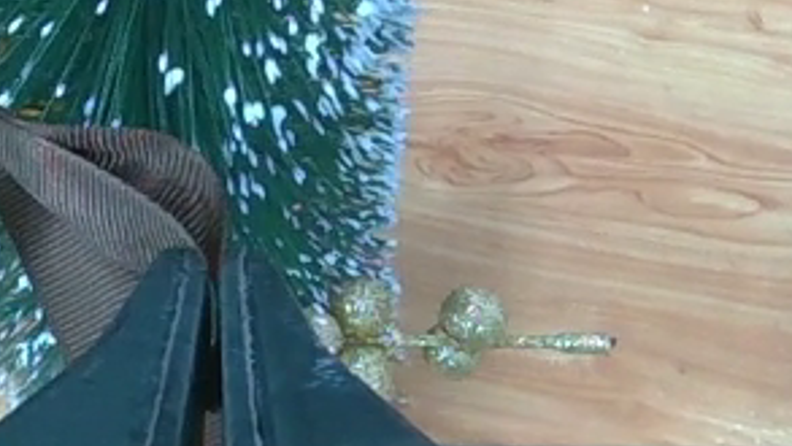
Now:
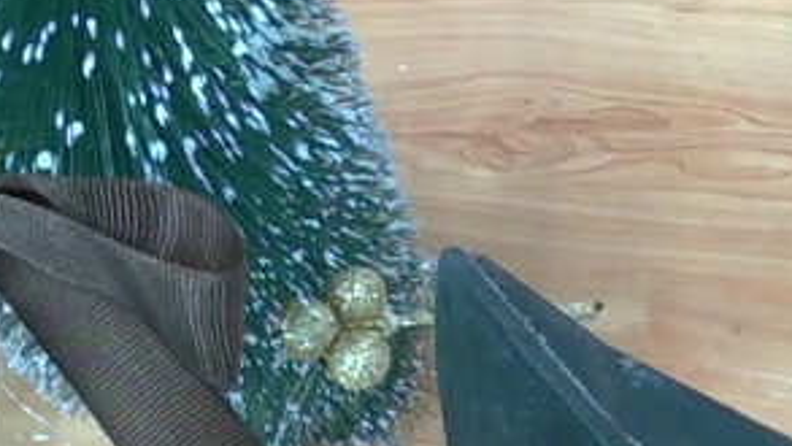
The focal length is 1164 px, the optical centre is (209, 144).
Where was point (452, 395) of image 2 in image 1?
on the gripper
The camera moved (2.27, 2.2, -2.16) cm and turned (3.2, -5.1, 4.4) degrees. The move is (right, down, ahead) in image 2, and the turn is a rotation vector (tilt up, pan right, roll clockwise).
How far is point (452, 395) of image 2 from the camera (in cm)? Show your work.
Match in image 1: it moves with the camera, so can't triangulate
Estimated depth ≈ 13.5 cm
